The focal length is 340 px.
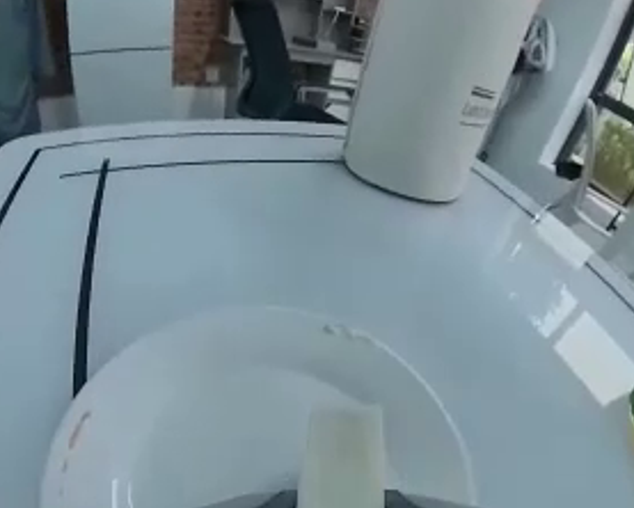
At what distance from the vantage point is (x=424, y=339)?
0.174m

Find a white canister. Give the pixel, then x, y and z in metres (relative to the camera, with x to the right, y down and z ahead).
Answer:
(447, 65), at (0.097, -0.150, 0.251)

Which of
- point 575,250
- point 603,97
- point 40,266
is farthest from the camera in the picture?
point 603,97

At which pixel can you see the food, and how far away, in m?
(339, 486), 0.081 m

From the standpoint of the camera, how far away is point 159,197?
24.6cm

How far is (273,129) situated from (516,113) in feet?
10.515

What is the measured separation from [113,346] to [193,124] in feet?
1.057

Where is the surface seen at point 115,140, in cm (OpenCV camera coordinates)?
(-20.1, -12.0, 32.7)

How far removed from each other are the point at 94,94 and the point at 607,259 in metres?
2.268

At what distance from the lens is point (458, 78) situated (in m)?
0.256

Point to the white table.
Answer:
(223, 211)

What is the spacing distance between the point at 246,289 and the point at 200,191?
4.55 inches

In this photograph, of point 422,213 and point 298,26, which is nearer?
point 422,213

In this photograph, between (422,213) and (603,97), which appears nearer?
(422,213)

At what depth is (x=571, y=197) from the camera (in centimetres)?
110.6

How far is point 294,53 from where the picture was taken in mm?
2214

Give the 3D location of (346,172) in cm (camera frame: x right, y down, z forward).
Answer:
(2.8, -8.0, 34.0)

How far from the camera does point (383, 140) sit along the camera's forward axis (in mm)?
303

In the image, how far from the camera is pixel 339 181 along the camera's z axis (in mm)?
319

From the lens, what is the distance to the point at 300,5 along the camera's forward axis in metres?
2.321

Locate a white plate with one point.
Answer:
(154, 431)
